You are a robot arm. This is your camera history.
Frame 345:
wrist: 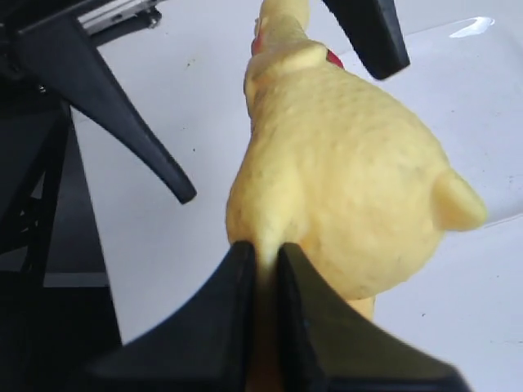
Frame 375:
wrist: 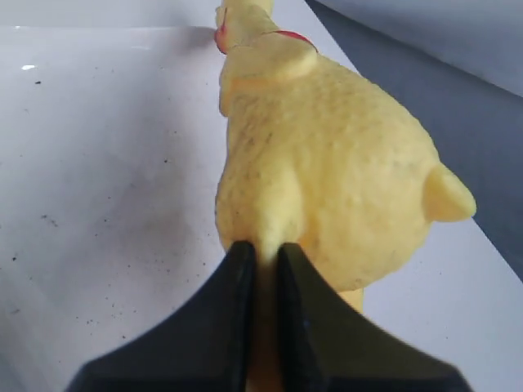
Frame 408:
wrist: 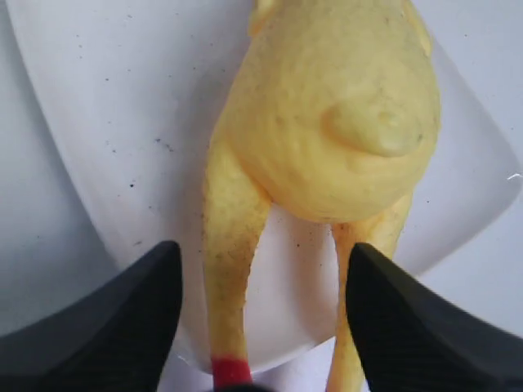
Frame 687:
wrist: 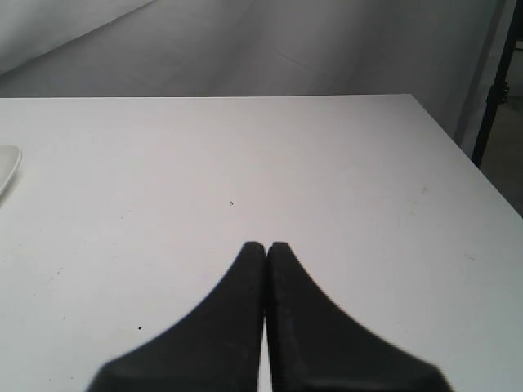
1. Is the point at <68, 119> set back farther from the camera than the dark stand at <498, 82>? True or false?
False.
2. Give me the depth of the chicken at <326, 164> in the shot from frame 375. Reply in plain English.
The photo places the chicken at <326, 164> in the shot from frame 375 at a depth of 12.7 cm.
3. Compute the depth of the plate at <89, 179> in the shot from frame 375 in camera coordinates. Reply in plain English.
Along the camera's viewing axis, the plate at <89, 179> in the shot from frame 375 is 23.4 cm out.
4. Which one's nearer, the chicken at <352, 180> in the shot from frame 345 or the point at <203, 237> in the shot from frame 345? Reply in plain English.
The nearer to the camera, of the chicken at <352, 180> in the shot from frame 345 and the point at <203, 237> in the shot from frame 345, is the chicken at <352, 180> in the shot from frame 345.
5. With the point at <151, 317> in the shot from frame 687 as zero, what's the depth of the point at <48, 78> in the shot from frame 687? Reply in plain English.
The distance from the camera to the point at <48, 78> in the shot from frame 687 exceeds that to the point at <151, 317> in the shot from frame 687 by 54.2 cm.
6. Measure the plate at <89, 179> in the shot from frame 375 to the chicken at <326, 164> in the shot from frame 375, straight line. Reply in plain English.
A straight line from the plate at <89, 179> in the shot from frame 375 to the chicken at <326, 164> in the shot from frame 375 would be 16.1 cm long.
